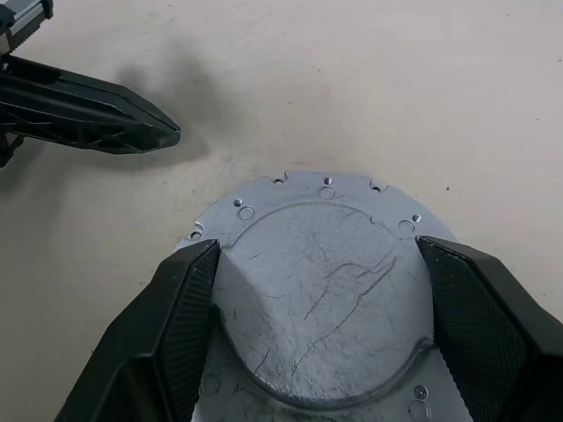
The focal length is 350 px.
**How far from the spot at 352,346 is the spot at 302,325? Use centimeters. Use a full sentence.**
Going straight from the spot at 302,325 to the spot at 352,346 covers 1.3 centimetres.

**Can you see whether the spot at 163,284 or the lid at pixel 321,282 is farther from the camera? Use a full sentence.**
Ranking the spot at 163,284 and the lid at pixel 321,282 by depth, the farther comes out as the lid at pixel 321,282.

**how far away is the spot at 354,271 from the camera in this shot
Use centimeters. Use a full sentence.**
The scene depth at the spot at 354,271 is 9.5 centimetres.

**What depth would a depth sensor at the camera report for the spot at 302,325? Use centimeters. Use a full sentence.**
The spot at 302,325 has a depth from the camera of 8.8 centimetres.

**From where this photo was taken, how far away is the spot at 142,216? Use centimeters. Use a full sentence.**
The spot at 142,216 has a depth from the camera of 14.1 centimetres.

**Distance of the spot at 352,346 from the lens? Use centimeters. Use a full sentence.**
From the viewpoint of this photo, the spot at 352,346 is 8.4 centimetres away.

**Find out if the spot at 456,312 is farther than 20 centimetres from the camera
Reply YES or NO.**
NO.

